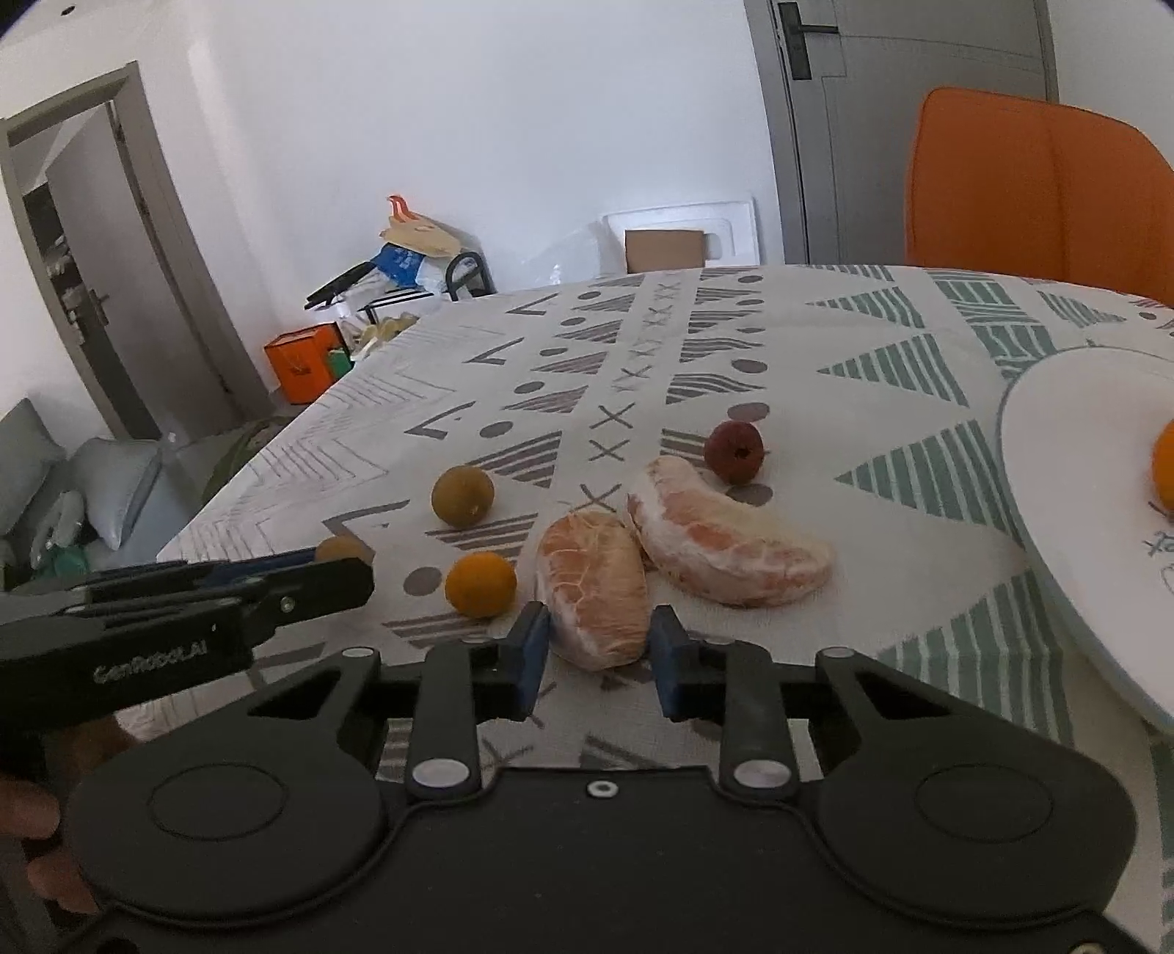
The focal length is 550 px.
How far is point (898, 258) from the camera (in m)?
1.31
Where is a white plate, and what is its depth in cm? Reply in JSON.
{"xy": [1073, 452], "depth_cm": 15.5}
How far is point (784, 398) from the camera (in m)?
0.25
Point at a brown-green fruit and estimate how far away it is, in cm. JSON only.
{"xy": [462, 494], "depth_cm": 22.5}
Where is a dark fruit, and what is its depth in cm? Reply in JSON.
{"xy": [735, 452], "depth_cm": 20.9}
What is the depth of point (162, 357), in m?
2.13
